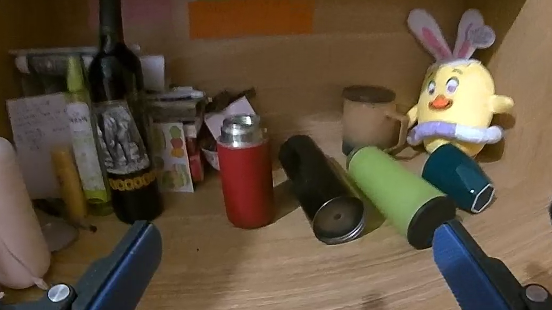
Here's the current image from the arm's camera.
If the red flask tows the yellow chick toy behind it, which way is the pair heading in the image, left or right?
left
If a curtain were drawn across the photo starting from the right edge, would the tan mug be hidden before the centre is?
yes
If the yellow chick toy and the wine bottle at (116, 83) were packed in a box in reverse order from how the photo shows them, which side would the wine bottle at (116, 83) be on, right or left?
right
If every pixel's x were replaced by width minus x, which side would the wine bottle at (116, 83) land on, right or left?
right
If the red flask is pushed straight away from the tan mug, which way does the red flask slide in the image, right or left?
left
